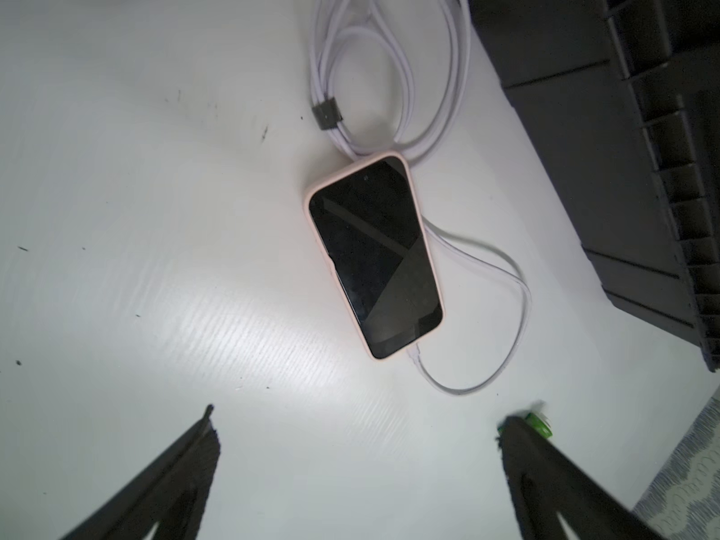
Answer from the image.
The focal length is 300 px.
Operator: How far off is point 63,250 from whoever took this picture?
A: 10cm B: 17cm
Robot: B
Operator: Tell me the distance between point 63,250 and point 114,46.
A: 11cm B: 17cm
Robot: A
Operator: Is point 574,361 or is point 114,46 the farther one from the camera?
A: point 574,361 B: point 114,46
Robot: A
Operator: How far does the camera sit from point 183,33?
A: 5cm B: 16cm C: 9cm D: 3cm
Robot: B
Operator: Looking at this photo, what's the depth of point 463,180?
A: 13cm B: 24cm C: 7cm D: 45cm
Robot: B
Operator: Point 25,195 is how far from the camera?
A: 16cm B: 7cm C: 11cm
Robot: A
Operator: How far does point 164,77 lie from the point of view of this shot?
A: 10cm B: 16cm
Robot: B
